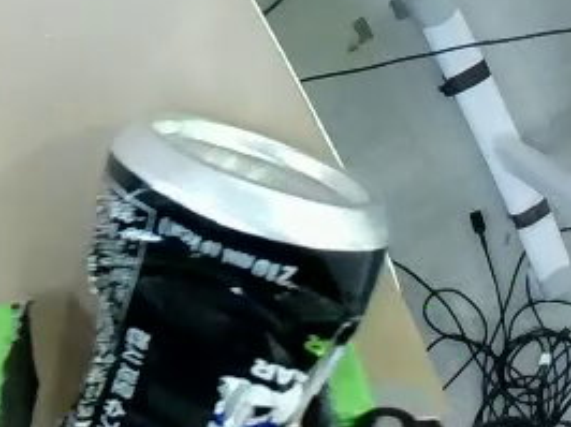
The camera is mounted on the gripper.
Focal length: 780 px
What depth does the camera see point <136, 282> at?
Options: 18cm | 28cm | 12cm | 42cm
12cm
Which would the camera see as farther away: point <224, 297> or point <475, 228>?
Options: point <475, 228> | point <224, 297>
point <475, 228>
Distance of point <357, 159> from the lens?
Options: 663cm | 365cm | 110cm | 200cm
110cm
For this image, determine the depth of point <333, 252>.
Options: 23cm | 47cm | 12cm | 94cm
12cm
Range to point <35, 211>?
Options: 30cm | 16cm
16cm
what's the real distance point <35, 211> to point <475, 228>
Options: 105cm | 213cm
105cm
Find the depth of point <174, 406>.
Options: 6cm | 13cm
13cm
